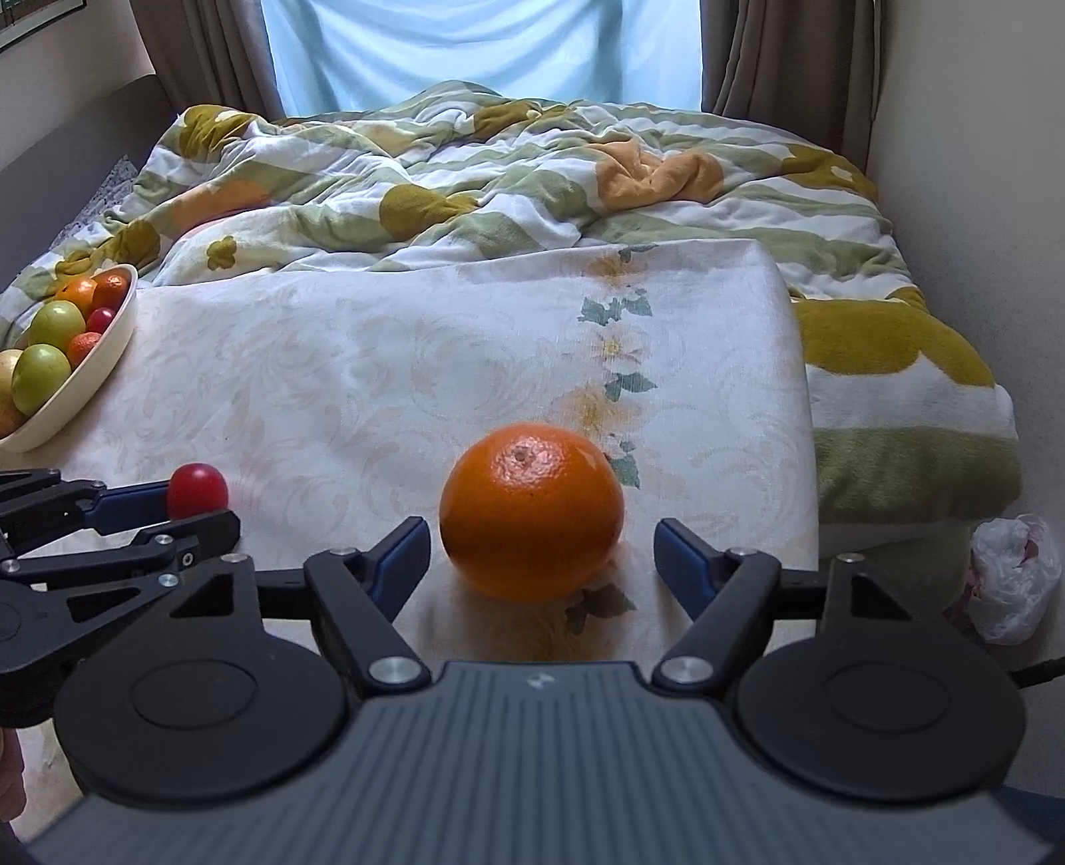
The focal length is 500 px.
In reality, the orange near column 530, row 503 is 55 millimetres wide.
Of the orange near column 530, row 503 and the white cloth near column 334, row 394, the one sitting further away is the white cloth.
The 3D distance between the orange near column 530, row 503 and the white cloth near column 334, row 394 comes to 132 millimetres.
